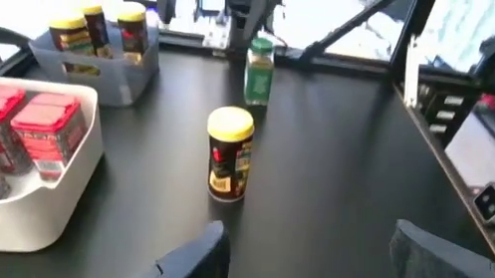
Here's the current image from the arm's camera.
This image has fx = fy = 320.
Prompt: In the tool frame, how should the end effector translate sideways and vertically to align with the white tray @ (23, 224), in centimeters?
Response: Left 24.2 cm, then down 7.7 cm.

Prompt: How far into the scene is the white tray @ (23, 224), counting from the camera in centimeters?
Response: About 28.8 cm.

